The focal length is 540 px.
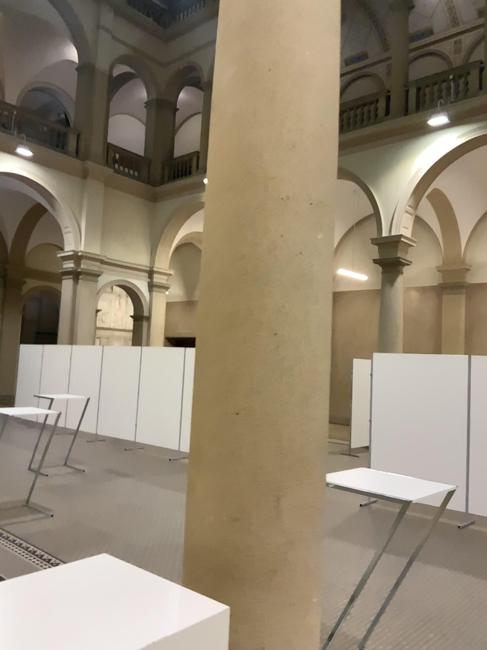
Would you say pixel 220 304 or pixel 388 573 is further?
pixel 388 573

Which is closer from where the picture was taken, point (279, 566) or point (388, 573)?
point (279, 566)

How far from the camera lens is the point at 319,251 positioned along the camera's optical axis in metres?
2.03

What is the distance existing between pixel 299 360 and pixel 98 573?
0.95 meters

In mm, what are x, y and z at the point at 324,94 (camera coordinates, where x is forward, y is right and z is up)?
(2072, 313, 854)

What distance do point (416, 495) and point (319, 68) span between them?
6.88 ft

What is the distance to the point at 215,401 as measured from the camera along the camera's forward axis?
193cm

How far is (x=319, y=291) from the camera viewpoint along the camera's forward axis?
201cm

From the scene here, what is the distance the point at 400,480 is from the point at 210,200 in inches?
72.5

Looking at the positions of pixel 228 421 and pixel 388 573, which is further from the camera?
pixel 388 573

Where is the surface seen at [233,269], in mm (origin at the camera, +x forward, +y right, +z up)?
(1950, -33, 175)

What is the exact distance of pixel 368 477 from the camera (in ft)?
9.58

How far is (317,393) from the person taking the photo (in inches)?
78.3

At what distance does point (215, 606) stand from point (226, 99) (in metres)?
1.74

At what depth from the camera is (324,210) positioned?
80.9 inches

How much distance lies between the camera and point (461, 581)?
4414mm

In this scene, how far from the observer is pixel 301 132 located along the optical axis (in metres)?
1.99

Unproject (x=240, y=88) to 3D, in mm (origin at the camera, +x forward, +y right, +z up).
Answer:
(2027, -6, 854)

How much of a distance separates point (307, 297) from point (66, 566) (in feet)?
3.93

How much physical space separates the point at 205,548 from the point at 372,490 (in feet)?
3.95

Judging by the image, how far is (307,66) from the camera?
6.62 feet
